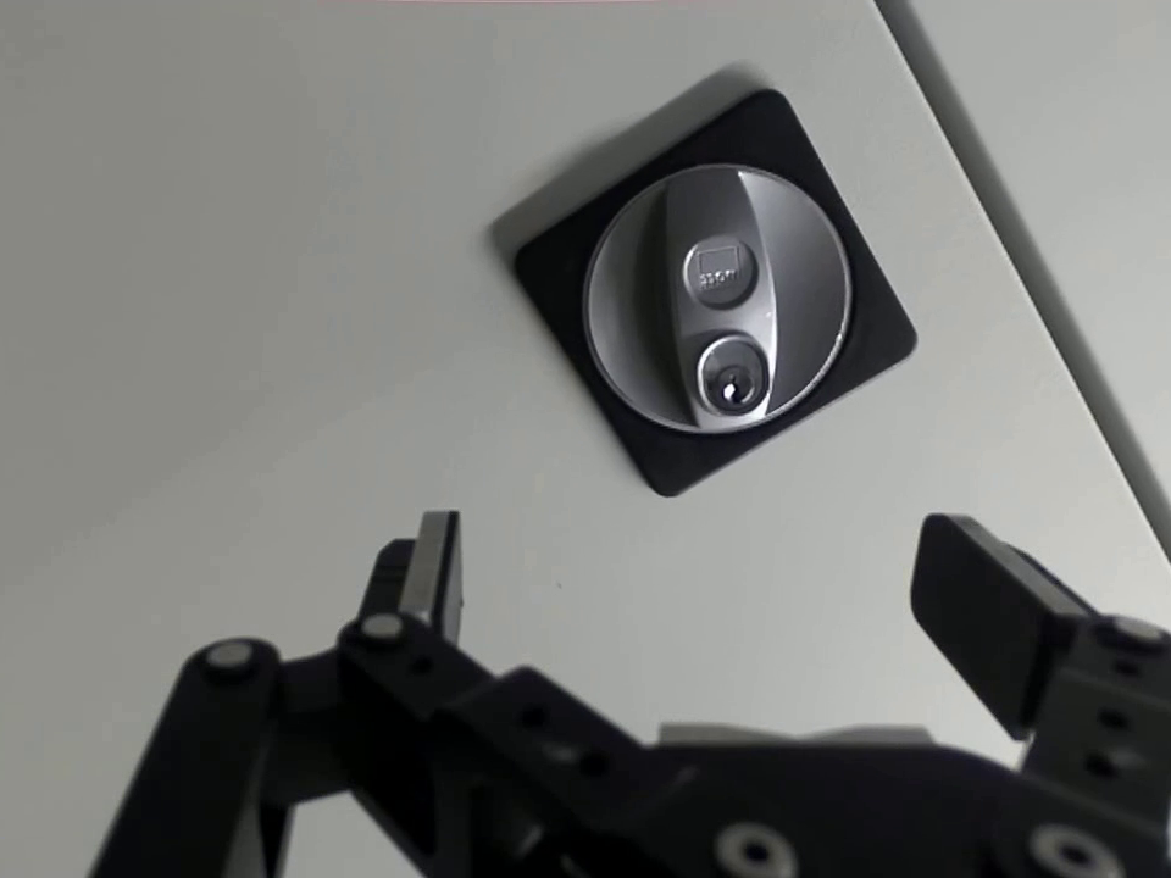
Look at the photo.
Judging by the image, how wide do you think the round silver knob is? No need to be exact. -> about 74 mm
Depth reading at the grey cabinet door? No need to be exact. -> about 245 mm
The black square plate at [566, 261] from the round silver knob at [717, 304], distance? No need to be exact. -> about 44 mm
